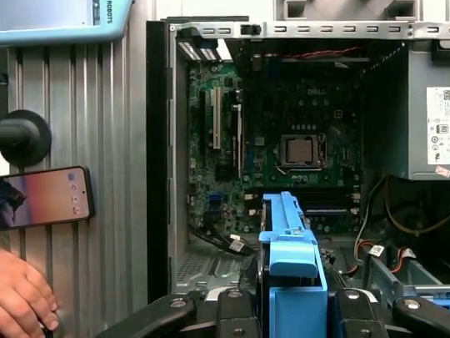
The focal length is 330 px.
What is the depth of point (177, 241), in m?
0.417
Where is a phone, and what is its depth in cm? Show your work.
Location: (51, 196)
Edges: (41, 171), (47, 223)
Apparent size = sqrt((47 - 41)**2 + (223 - 171)**2) = 52 px
Real size ~ 7.6 cm
Depth = focal length * real size / apparent size = 330 * 7.6 / 52 = 48.2 cm
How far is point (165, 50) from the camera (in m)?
0.313
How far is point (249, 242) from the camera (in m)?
0.443
